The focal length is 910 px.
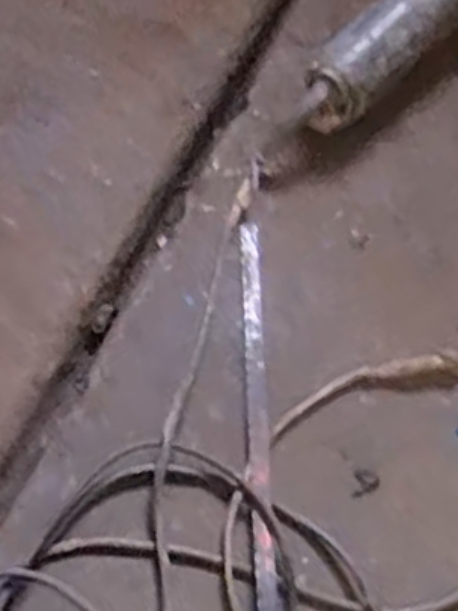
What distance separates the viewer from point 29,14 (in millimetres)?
727

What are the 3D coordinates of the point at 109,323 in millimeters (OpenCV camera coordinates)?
(-83, 13, 628)

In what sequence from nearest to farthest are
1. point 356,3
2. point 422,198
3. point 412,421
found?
point 412,421 → point 422,198 → point 356,3

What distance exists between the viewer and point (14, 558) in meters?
0.54

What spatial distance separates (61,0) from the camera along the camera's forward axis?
0.73 meters

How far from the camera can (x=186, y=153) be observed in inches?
27.13

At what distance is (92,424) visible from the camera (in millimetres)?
591

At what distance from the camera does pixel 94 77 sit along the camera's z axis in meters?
0.71

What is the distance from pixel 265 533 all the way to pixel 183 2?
1.391 feet

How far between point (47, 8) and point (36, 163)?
144 millimetres

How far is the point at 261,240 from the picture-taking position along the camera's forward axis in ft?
2.17

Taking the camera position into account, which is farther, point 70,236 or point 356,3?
point 356,3

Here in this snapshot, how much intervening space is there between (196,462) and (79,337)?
123 millimetres

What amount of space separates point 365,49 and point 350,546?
0.35 metres

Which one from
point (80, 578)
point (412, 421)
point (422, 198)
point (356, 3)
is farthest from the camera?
point (356, 3)

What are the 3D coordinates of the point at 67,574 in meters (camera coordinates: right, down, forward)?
(-0.098, 0.162, 0.539)

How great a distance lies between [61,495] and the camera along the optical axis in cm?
56.3

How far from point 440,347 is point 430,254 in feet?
0.24

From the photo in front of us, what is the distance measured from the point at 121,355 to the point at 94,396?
0.111 ft

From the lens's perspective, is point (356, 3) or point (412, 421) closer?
point (412, 421)

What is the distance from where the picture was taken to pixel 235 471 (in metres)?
0.58

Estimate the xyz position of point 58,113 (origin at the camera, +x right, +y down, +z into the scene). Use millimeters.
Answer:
(-130, -145, 693)

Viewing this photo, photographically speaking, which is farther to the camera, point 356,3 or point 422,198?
point 356,3
